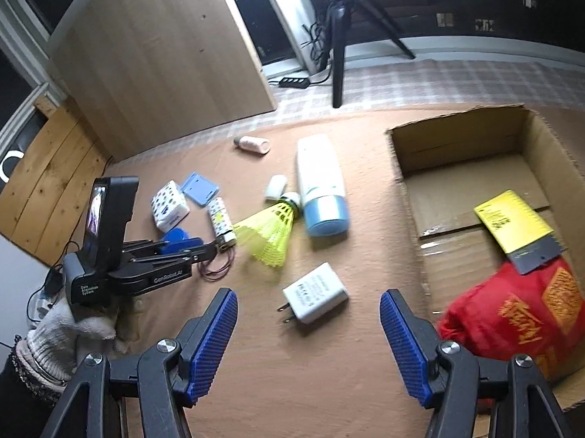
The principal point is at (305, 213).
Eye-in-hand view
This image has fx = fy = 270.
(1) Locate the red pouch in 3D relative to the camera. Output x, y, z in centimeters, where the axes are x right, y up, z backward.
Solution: 13.4, -5.8, -12.7
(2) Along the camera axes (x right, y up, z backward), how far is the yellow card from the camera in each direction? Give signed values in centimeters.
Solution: 17.4, -0.1, -17.6
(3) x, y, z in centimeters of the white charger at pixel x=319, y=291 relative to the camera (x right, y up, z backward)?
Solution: 1.0, -5.8, -22.3
